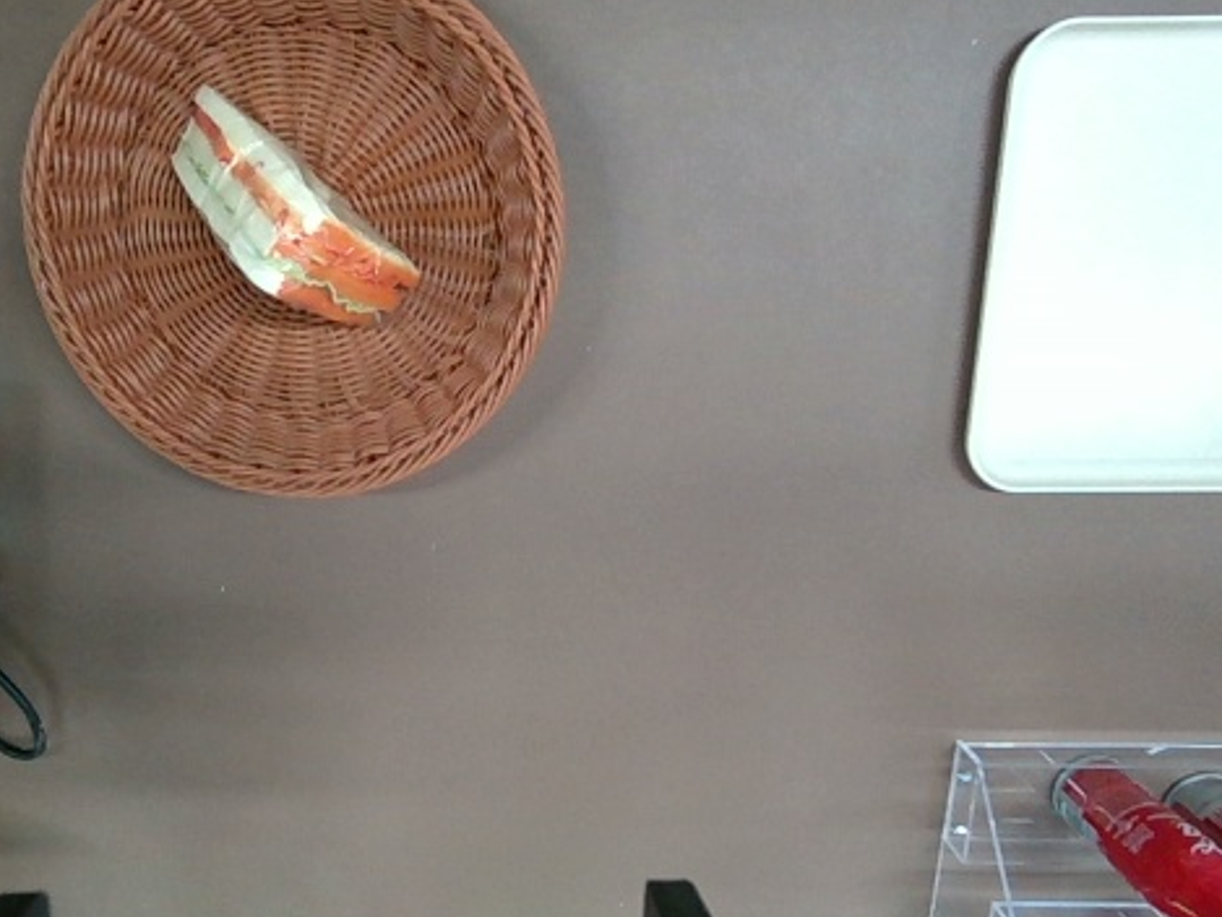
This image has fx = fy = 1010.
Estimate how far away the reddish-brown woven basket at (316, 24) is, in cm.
54.2
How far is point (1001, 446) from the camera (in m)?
0.62
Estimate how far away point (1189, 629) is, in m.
0.65
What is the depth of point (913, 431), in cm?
61.9
